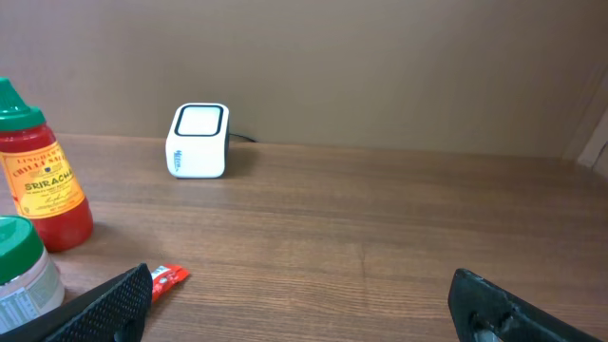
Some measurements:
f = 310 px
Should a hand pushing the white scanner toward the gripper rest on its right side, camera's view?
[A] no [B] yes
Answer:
[A] no
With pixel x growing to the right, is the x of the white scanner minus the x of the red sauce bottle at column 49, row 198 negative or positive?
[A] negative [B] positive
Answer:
[B] positive
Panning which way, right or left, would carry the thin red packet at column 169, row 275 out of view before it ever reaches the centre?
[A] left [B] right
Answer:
[B] right
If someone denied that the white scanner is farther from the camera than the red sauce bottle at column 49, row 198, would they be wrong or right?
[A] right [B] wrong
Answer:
[B] wrong
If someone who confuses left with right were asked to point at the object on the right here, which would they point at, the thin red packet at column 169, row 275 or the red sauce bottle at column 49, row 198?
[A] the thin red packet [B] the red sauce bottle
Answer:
[B] the red sauce bottle
